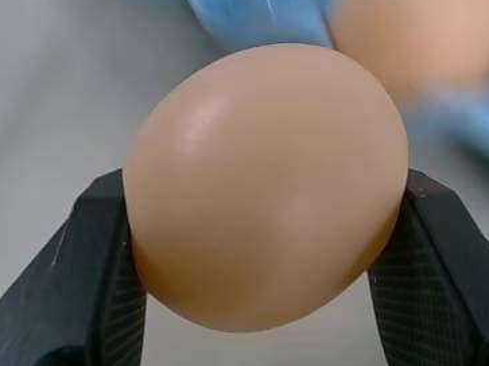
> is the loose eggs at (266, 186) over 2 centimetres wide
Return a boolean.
True
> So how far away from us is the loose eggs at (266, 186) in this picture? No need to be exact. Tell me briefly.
The range from the camera to the loose eggs at (266, 186) is 7 centimetres.
